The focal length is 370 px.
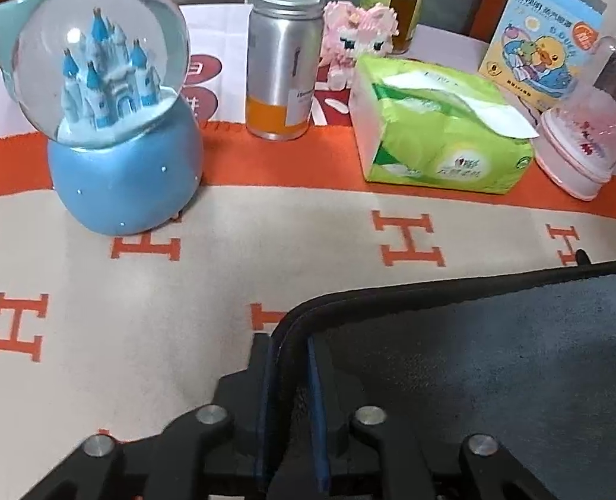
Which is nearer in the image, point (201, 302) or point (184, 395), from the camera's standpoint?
point (184, 395)

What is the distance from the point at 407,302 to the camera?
206 mm

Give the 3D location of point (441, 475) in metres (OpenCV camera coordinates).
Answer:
(0.029, 0.047, 0.062)

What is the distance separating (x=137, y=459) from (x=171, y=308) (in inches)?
5.55

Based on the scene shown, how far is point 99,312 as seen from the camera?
189mm

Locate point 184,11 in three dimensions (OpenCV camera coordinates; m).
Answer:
(-0.170, -0.341, 0.418)

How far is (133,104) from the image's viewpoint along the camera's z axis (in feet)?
0.551

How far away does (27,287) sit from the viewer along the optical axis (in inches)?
7.32

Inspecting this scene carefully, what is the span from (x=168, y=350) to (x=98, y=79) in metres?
0.151

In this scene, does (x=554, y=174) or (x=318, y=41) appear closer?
(x=318, y=41)

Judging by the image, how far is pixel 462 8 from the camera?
509 millimetres

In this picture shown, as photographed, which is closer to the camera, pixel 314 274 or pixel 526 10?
pixel 314 274

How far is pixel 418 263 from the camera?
0.785ft

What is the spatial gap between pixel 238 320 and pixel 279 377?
9.6 centimetres

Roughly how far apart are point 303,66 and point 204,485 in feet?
0.828

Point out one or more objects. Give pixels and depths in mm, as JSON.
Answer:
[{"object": "green tissue pack", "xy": [439, 136], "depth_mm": 231}, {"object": "cream tablecloth", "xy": [179, 279], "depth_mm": 208}]

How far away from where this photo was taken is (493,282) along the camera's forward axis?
0.736 feet

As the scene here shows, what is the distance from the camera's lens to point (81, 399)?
0.526 feet
